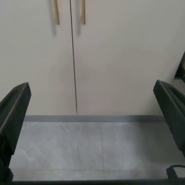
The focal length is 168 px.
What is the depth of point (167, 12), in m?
0.504
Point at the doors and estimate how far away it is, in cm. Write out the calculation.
Position in the image: (122, 56)
Endpoints: (74, 57), (181, 57)
Size in the image = 181 - 74 = 107 px
Actual size: about 39.0 cm
Distance from the camera = focal length * actual size / size in the image = 168 * 39.0 / 107 = 61.2 cm
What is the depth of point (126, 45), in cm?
57.7
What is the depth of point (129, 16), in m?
0.514
